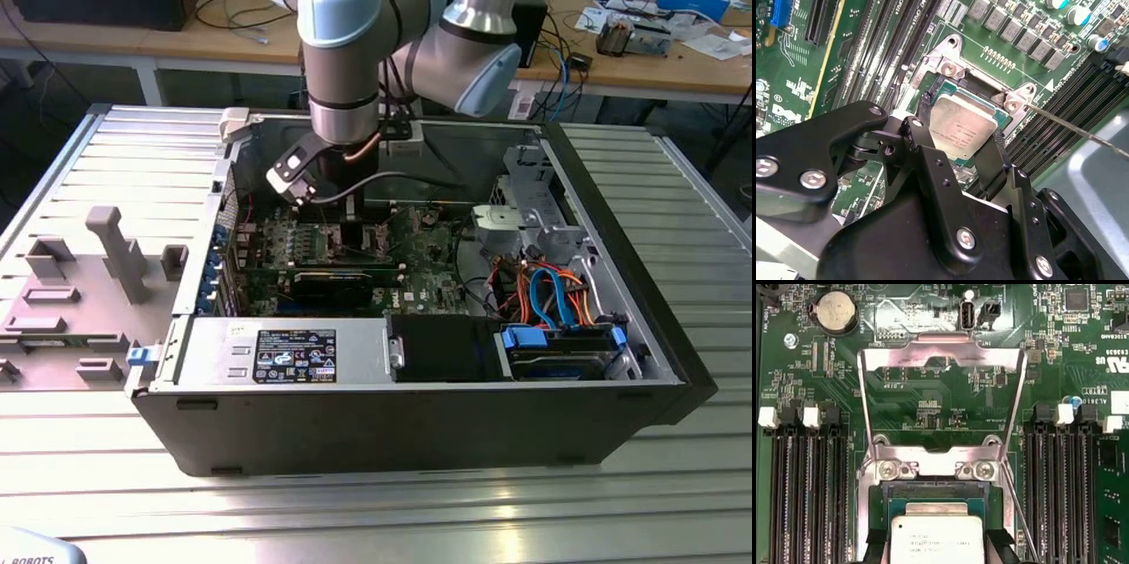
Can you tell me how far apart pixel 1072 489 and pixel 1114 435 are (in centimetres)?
3.3

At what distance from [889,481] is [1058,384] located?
9.7cm

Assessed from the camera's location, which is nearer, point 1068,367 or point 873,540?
point 873,540

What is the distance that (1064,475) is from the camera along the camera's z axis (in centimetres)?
16.7

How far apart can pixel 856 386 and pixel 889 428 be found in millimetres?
27

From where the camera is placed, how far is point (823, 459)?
0.528 feet

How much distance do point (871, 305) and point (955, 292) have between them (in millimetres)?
44

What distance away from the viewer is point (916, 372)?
0.168 meters

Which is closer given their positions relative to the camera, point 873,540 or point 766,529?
point 873,540

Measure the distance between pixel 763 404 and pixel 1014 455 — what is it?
0.129m

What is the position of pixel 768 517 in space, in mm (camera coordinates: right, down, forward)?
(-86, 46, 159)

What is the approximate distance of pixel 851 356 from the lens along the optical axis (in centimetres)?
16.6

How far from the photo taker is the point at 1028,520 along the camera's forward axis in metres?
0.166

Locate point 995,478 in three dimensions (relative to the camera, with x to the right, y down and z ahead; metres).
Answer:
(0.025, 0.026, 0.162)

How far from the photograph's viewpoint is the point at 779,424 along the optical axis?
0.501 ft

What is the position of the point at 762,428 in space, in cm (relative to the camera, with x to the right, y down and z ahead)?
(-9.0, 0.2, 16.0)

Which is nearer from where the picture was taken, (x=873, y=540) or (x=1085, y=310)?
(x=873, y=540)

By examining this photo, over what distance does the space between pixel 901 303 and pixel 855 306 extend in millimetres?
24

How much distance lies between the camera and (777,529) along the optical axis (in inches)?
6.26

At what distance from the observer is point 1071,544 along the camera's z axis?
166 millimetres

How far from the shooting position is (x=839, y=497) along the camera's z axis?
0.162m
